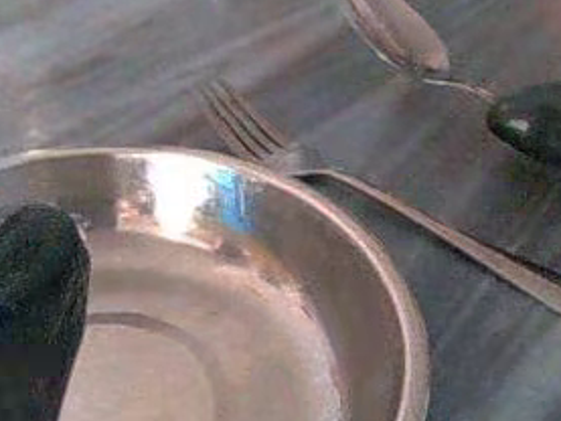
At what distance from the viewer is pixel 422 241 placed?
27.6 cm

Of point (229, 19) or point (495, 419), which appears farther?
point (229, 19)

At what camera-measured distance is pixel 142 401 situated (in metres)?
0.22

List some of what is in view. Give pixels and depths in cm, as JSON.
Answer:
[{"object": "steel bowl", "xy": [128, 399], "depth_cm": 21.7}]

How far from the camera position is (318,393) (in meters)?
0.22

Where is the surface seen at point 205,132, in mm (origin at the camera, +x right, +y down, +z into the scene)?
(-30, -32, 329)

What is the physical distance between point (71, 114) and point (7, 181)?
10.0 cm

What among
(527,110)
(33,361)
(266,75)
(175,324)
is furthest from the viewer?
(266,75)

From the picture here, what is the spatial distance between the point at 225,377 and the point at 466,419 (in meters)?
0.07

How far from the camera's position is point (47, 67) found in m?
0.37

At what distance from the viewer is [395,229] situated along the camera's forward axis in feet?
0.92

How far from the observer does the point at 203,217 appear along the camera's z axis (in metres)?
0.25

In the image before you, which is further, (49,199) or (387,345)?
(49,199)

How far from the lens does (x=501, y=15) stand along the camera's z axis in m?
0.44

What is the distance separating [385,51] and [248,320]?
0.15 meters

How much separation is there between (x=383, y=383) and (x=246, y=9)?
28.0cm

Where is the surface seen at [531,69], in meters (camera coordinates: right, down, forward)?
(0.119, -0.067, 0.385)

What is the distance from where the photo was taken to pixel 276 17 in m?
0.42
